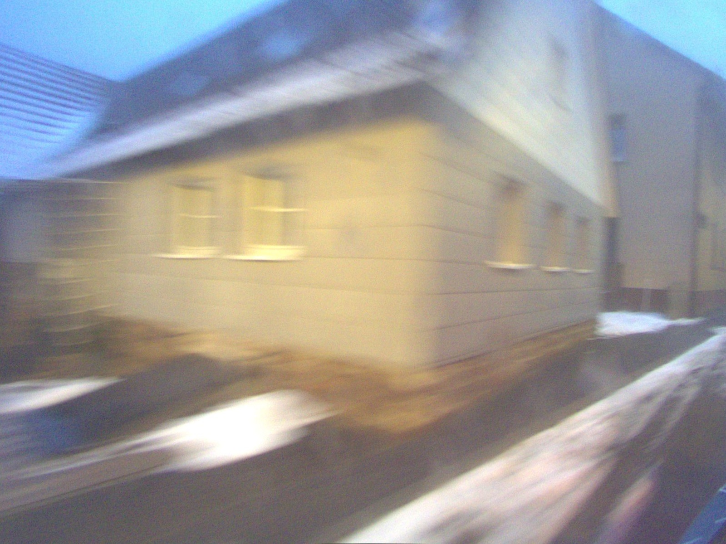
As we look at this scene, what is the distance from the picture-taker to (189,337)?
5.72 m

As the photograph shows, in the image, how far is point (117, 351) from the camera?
22.9 ft

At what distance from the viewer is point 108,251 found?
704 cm

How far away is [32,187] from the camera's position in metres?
6.52

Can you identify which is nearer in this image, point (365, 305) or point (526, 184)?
point (365, 305)

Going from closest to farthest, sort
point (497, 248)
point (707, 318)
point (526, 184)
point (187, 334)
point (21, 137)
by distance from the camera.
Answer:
point (497, 248) < point (526, 184) < point (187, 334) < point (21, 137) < point (707, 318)

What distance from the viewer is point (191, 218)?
609 cm

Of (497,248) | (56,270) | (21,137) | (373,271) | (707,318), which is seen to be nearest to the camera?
(373,271)

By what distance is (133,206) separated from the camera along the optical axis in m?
6.69

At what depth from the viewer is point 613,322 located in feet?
32.6

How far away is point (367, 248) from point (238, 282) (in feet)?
6.06

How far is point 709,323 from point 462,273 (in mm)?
10703

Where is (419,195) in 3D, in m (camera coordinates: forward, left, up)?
(3.60, -0.45, 0.60)

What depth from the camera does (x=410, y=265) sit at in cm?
365

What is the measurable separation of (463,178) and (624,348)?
17.9 ft

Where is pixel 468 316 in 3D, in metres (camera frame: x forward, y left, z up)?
(4.16, -0.98, -0.39)

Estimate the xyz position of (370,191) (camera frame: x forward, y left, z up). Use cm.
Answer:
(394, -7, 68)

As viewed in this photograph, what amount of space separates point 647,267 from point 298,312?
1284cm

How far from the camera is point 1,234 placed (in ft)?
34.9

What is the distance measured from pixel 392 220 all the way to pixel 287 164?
155 centimetres

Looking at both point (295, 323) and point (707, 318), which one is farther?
point (707, 318)

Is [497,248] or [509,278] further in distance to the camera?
[509,278]

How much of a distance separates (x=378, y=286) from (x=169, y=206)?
3.61 metres
